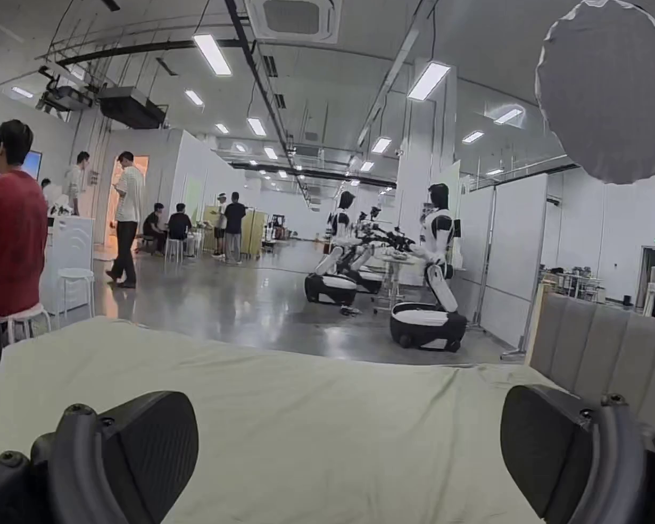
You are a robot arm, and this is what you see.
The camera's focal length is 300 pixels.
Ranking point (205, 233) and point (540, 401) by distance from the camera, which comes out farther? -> point (205, 233)
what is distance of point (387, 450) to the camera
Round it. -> 61 centimeters
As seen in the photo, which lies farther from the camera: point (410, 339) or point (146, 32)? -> point (146, 32)
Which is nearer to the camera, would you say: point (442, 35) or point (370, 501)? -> point (370, 501)
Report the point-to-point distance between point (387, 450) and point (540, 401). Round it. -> 67 centimeters
